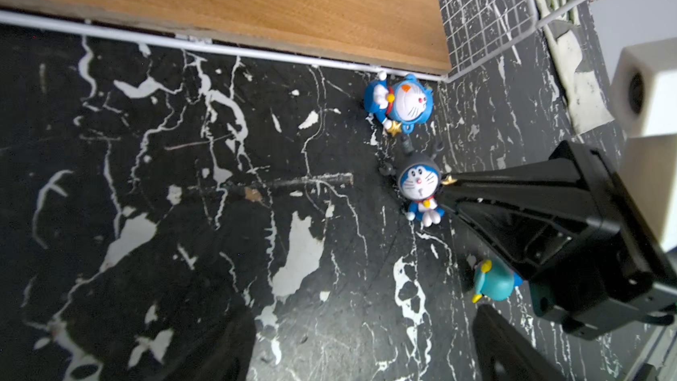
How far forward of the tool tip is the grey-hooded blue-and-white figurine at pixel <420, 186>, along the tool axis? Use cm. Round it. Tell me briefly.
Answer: Close to 8 cm.
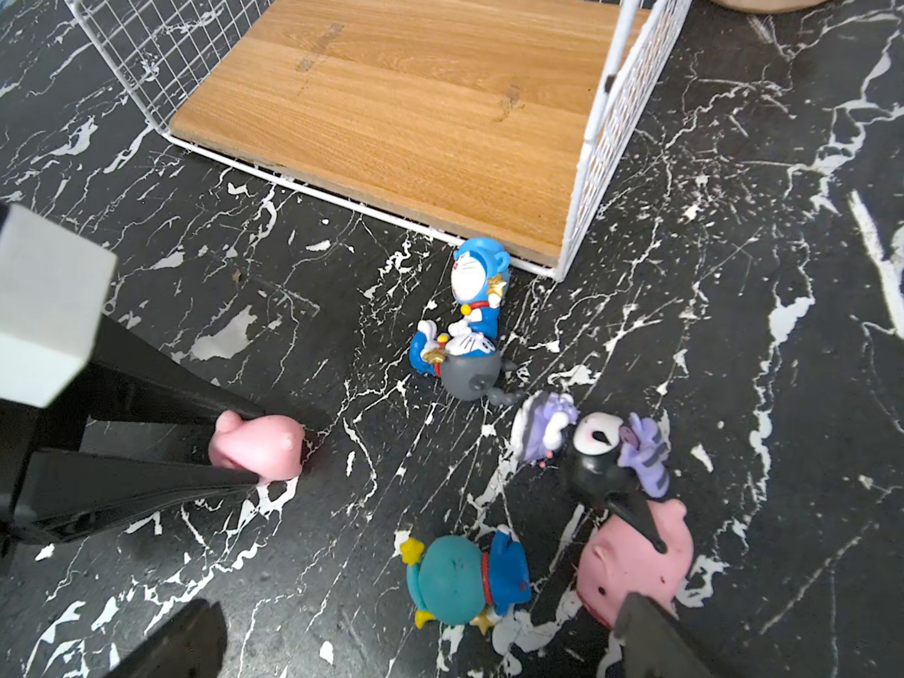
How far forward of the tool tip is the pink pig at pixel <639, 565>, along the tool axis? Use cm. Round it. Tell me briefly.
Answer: Close to 4 cm.
